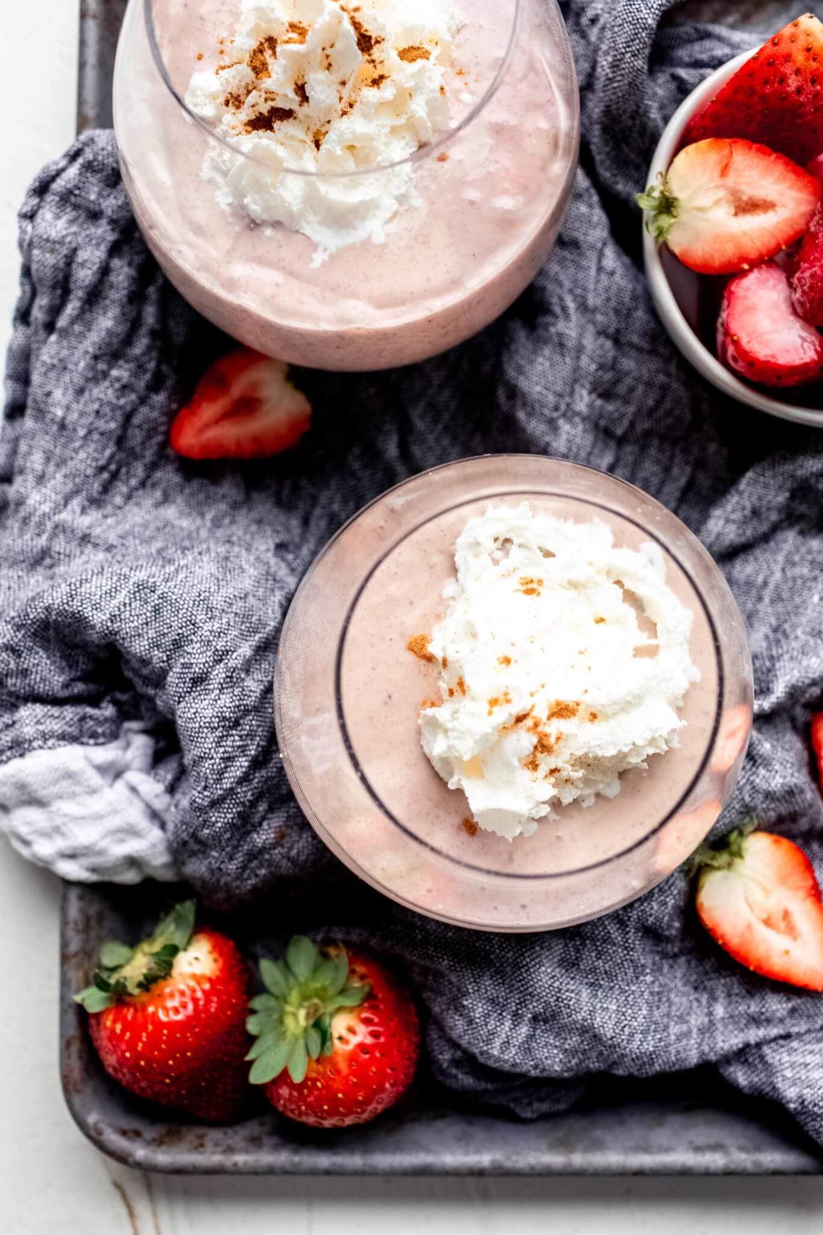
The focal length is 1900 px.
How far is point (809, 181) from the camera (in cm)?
39.7
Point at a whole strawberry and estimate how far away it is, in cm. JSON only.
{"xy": [173, 1017], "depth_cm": 39.7}
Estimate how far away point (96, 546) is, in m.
0.411
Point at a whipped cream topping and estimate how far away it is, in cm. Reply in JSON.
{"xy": [553, 666], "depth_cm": 35.7}
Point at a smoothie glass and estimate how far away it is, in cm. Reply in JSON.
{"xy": [390, 689], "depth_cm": 36.9}
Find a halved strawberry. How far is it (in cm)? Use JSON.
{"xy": [241, 410], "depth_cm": 42.5}
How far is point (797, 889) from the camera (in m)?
0.409
